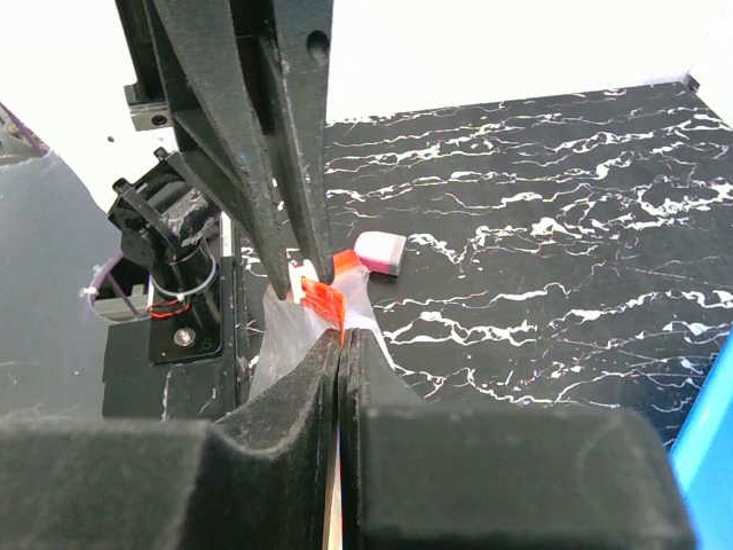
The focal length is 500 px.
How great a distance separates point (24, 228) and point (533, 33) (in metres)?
0.71

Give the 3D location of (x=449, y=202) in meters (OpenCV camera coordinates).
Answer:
(0.101, -0.089, 0.607)

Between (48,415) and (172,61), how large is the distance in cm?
40.2

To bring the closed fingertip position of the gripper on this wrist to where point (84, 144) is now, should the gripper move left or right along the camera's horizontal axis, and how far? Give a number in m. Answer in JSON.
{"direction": "left", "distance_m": 0.214}

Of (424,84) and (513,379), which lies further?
(424,84)

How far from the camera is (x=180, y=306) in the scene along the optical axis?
19.52 inches

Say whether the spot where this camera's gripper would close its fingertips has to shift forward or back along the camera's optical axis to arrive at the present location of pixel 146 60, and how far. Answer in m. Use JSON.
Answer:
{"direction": "forward", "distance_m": 0.031}

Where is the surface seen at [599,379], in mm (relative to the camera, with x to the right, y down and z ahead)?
(218, 98, 459)

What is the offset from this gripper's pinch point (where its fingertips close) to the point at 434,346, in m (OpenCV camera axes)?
(0.073, 0.051, 0.333)

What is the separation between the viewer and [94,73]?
0.40 m

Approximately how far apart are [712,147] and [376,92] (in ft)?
1.55

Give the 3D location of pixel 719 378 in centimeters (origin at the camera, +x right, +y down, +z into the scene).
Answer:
(23.4, 6.9, 32.3)

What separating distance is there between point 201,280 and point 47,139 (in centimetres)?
17.5

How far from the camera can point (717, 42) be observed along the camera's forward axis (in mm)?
743

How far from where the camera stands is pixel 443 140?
0.68 metres

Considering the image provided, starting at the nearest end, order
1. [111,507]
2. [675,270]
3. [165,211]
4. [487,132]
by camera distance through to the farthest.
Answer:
[111,507]
[165,211]
[675,270]
[487,132]

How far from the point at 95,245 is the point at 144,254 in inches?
6.91

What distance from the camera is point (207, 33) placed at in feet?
0.46

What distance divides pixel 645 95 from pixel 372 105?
1.379ft

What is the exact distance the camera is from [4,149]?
2.175ft

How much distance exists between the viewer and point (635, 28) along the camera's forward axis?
0.73 m

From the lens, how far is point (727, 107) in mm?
722

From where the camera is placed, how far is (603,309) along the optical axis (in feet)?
1.67

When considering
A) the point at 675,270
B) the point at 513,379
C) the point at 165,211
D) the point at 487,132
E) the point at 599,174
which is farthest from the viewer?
the point at 487,132

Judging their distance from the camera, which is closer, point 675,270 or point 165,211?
point 165,211

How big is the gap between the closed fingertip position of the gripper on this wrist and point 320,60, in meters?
0.09

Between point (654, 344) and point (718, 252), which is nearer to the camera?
point (654, 344)
